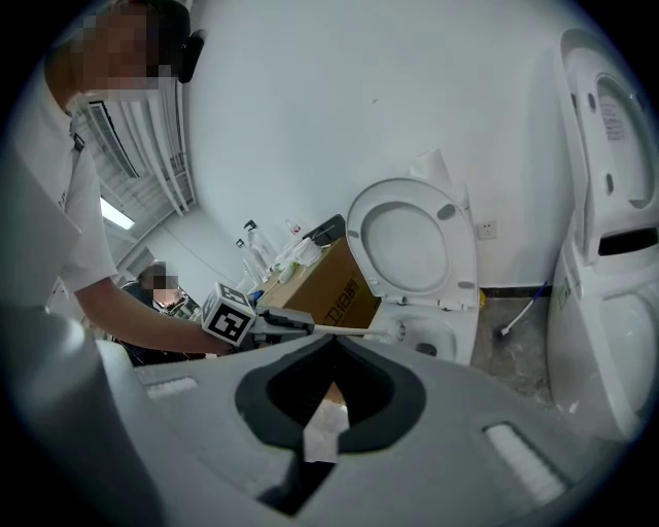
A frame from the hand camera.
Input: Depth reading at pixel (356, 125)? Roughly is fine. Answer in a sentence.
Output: The depth of pixel (356, 125) is 479 mm.
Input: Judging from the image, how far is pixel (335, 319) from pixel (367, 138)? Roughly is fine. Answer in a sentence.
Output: The segment joining pixel (335, 319) and pixel (367, 138) has a length of 777 mm.
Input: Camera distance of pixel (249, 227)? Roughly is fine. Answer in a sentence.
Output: The range from the camera to pixel (249, 227) is 1716 mm.
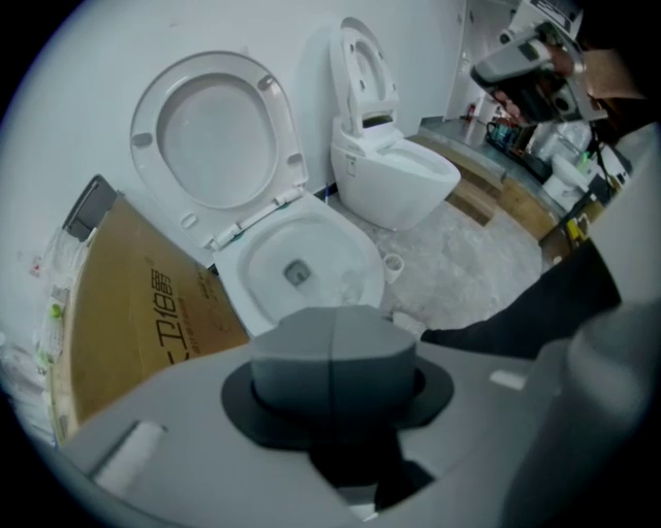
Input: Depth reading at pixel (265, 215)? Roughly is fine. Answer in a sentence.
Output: The depth of pixel (265, 215) is 425 mm.
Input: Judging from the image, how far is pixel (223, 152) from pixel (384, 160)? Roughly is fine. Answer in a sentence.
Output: The segment joining pixel (223, 152) and pixel (384, 160) has a length of 578 mm.
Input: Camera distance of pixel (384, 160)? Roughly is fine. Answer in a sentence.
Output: The range from the camera to pixel (384, 160) is 566 mm.
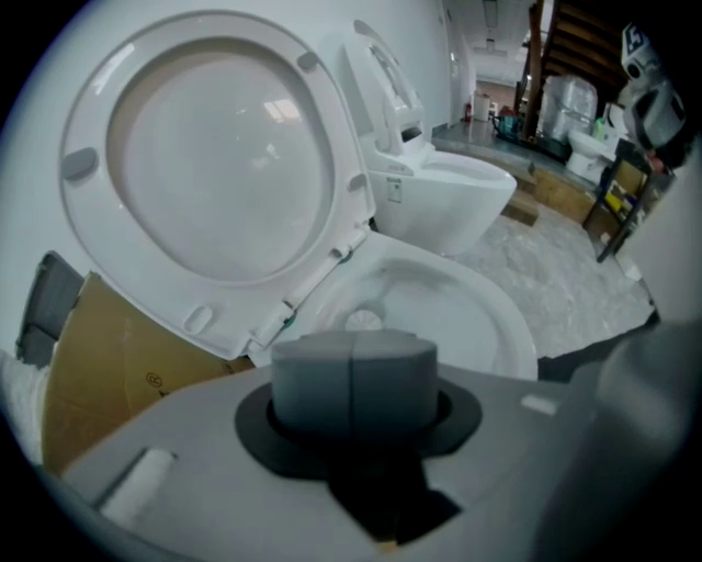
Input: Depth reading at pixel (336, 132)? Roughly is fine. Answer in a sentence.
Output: The depth of pixel (336, 132) is 196 mm.
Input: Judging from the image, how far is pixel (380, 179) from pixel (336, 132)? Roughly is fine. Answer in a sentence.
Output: The segment joining pixel (380, 179) and pixel (336, 132) has a length of 442 mm.
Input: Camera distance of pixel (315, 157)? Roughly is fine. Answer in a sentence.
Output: The range from the camera to pixel (315, 157) is 203 mm.
